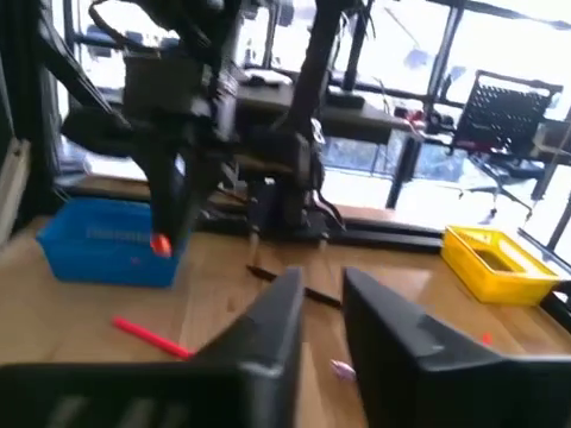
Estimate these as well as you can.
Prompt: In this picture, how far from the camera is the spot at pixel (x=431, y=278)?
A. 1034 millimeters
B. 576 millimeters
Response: B

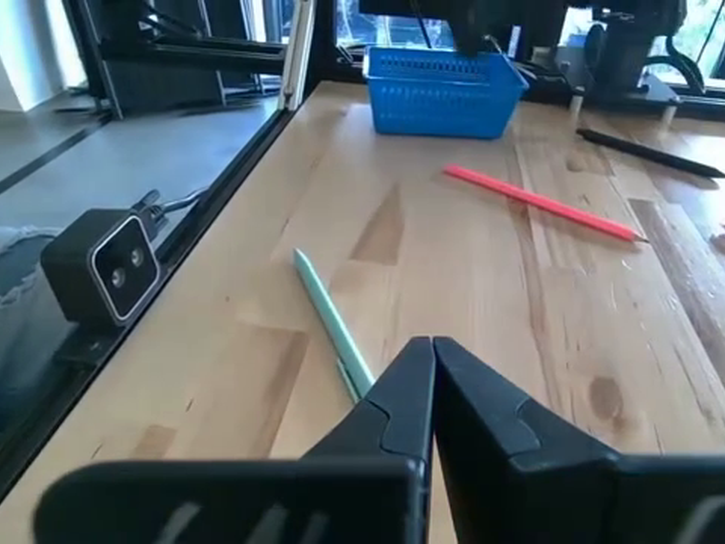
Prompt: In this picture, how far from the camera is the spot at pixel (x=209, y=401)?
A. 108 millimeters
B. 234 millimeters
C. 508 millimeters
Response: B

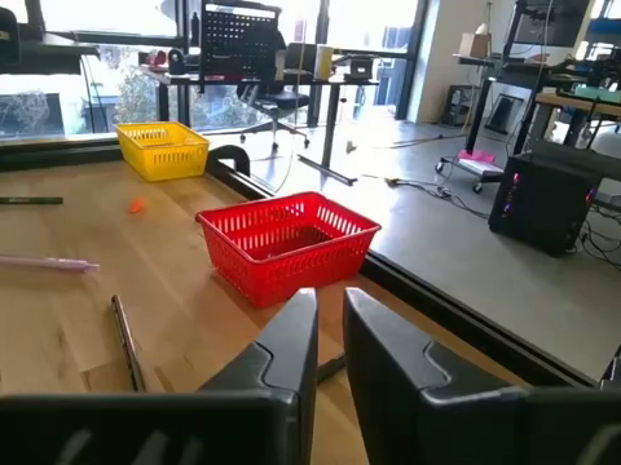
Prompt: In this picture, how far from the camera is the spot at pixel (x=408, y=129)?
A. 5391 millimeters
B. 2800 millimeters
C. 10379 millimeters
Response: A

